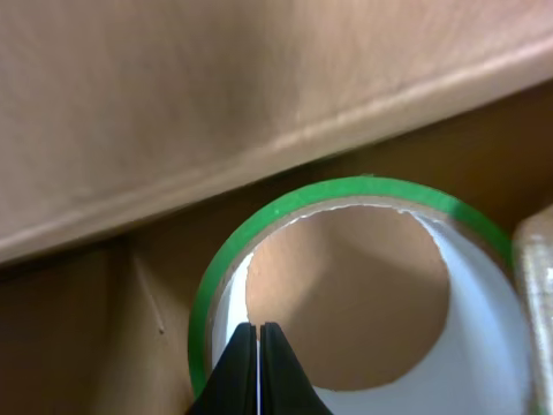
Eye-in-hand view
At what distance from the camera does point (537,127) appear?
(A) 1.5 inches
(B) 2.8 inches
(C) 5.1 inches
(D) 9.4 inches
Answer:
C
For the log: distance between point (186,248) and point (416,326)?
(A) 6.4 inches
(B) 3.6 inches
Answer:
B
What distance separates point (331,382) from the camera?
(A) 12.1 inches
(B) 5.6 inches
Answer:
B
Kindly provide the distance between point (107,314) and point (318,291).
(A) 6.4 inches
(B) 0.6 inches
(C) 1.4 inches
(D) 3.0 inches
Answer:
D
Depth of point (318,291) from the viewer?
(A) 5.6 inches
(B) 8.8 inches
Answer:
A
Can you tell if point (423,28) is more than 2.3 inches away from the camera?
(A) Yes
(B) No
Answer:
B
